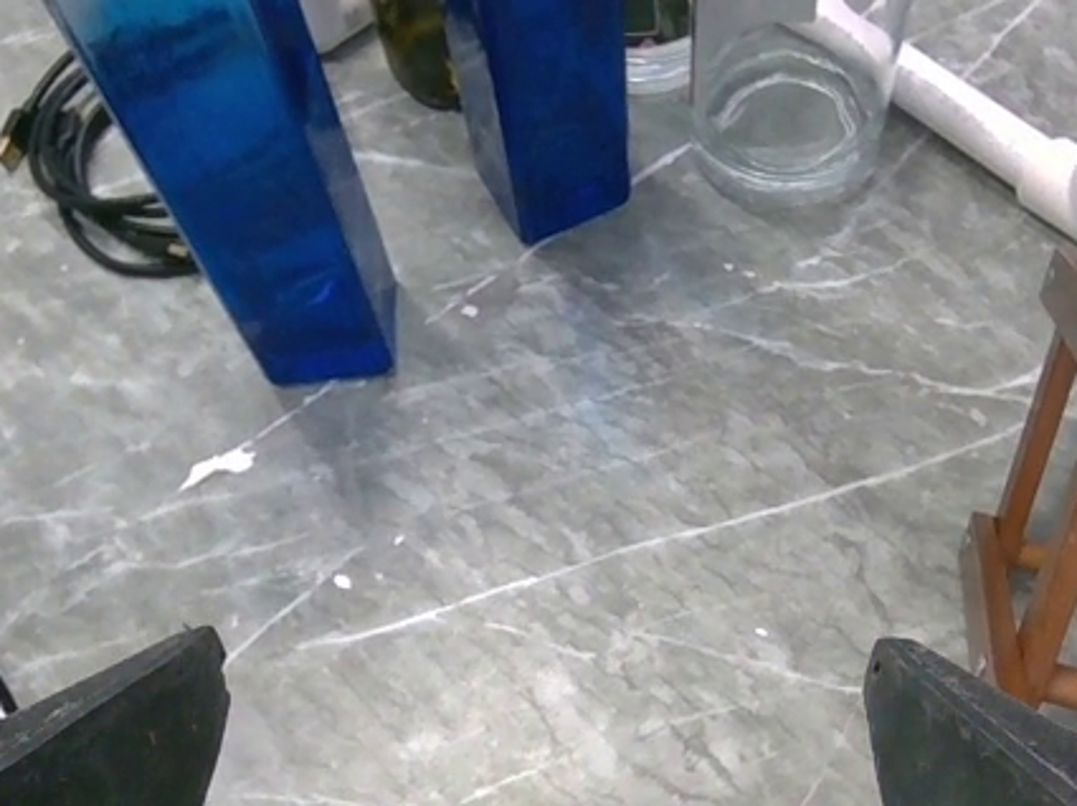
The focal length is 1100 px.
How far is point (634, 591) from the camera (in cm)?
44.6
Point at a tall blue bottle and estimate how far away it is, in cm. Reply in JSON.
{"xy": [171, 1], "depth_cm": 32.4}
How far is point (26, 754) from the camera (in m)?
0.099
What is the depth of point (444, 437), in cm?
48.4
